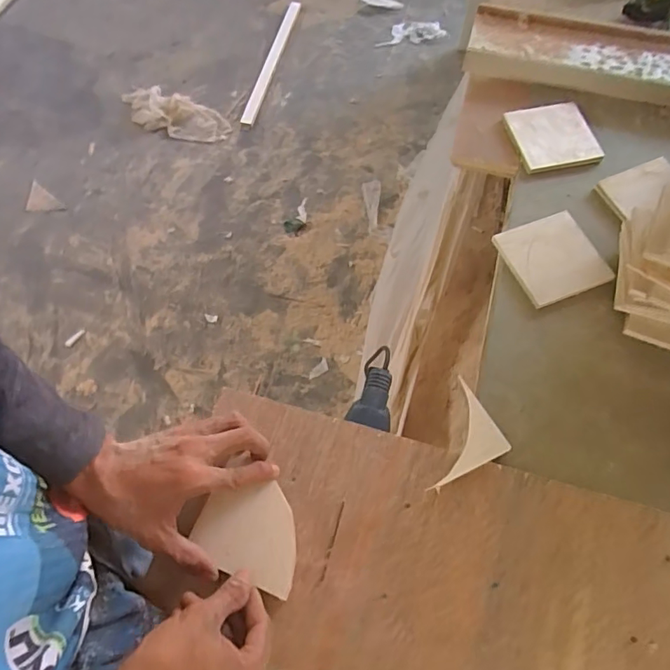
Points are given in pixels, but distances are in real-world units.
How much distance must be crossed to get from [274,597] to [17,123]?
184.5 cm

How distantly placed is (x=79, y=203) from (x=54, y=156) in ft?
0.771

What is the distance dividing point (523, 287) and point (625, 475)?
21.0 cm

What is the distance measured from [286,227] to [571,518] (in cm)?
122.8

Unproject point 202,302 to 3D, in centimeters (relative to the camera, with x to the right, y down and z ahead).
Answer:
(-37.9, -9.2, 145.9)

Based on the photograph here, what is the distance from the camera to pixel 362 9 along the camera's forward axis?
1.805 m

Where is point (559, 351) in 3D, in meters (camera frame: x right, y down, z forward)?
(0.233, 0.017, 0.531)

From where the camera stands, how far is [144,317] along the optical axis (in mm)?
1431

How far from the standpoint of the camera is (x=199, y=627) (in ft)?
1.189

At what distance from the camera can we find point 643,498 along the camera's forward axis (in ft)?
1.538

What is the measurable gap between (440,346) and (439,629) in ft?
2.861

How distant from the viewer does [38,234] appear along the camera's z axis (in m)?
1.577

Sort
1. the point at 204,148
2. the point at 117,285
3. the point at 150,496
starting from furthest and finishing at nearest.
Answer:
the point at 204,148
the point at 117,285
the point at 150,496

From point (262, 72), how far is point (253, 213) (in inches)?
20.35

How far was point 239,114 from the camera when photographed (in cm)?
168.8

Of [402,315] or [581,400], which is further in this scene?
[402,315]

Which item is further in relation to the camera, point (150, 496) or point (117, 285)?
point (117, 285)

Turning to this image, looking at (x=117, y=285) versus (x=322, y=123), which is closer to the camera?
(x=117, y=285)

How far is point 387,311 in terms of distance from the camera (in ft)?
4.393

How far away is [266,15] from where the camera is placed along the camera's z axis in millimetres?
1808

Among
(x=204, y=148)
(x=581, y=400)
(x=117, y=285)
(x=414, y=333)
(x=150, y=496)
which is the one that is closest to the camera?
(x=150, y=496)

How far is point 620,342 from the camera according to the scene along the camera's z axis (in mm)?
529

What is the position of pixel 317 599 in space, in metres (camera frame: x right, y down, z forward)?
(-0.015, 0.225, 0.434)
